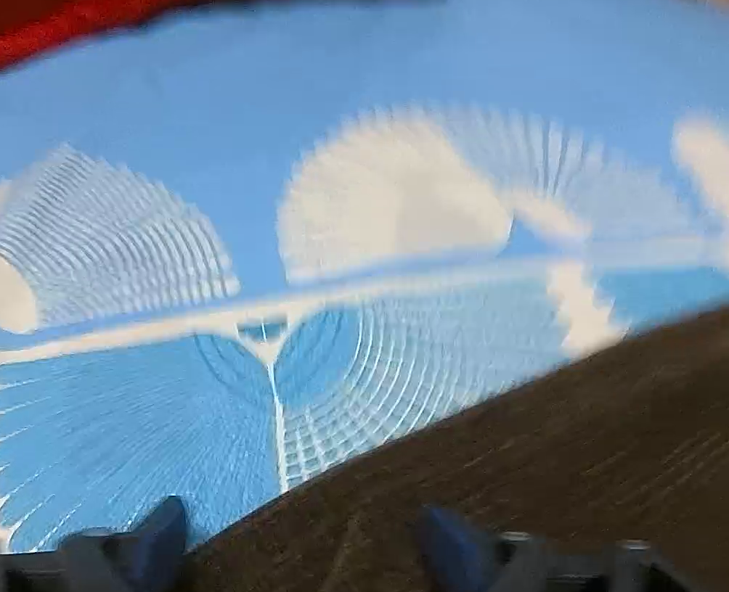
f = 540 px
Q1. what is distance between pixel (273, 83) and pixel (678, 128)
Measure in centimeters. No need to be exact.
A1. 35

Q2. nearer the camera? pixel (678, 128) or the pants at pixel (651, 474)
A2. pants at pixel (651, 474)

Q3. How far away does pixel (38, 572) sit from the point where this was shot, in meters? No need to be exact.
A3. 0.07

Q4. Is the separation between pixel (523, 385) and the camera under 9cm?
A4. no

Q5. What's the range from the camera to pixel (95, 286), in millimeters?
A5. 243

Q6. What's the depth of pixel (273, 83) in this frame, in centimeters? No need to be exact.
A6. 39

